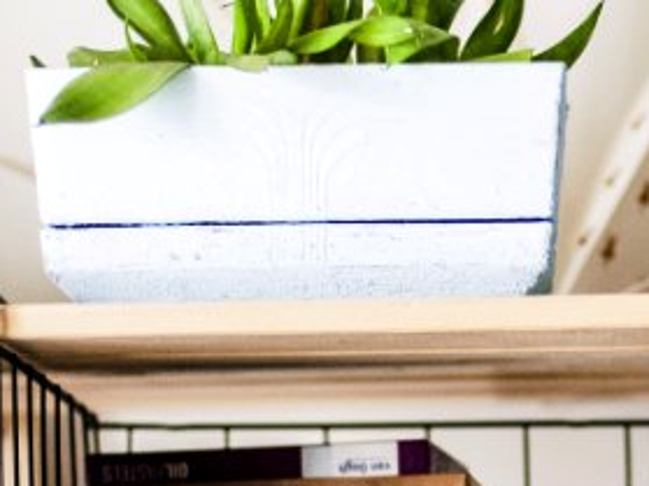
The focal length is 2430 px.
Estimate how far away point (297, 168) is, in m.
1.17
